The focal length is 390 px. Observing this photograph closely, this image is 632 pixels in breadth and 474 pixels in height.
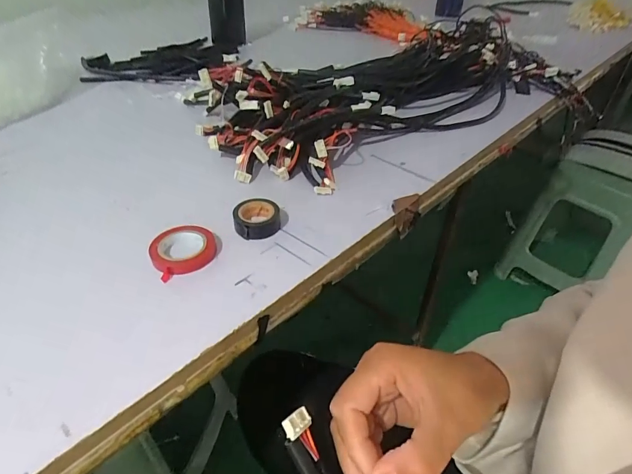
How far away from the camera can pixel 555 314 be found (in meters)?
0.331

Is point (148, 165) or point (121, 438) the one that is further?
point (148, 165)

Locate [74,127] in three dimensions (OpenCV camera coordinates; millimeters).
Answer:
(-372, -169, 604)

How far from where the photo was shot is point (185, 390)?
289 mm

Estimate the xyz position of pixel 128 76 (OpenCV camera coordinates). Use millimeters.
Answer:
(-367, -315, 766)

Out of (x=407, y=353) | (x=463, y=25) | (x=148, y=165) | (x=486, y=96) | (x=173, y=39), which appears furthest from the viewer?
(x=173, y=39)

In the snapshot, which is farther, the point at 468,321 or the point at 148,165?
the point at 468,321

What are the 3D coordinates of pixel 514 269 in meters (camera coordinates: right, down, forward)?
(0.704, 0.116, 1.385)

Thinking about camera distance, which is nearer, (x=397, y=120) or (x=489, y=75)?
(x=397, y=120)

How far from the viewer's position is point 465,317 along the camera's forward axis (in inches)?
56.58

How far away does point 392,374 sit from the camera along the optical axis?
232mm

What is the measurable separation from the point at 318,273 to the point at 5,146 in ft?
1.597

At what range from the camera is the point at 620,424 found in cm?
21.0

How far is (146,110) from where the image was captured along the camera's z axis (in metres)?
0.667

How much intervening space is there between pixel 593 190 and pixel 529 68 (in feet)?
2.035

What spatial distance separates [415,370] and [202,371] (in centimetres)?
16.0

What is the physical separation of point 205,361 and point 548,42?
1.167 m

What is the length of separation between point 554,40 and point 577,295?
958 mm

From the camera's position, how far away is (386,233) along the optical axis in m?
0.427

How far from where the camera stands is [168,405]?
28.3 centimetres

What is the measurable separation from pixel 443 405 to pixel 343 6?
96.9 cm

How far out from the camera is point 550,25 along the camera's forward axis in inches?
41.87

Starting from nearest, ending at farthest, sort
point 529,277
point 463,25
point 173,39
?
point 463,25
point 173,39
point 529,277
